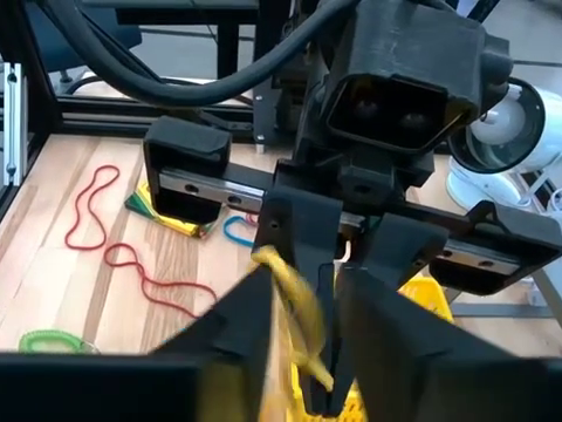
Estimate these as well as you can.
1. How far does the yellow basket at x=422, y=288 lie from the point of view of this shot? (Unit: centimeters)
37.9 cm
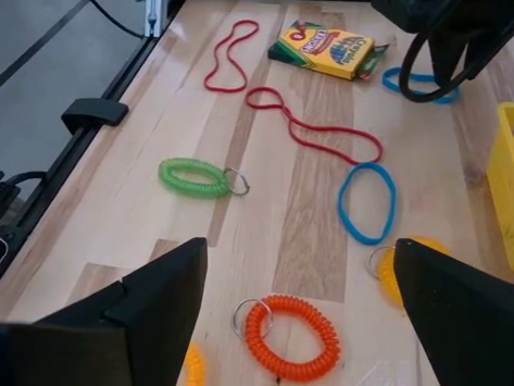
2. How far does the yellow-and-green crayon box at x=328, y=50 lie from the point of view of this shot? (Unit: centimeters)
36.8 cm
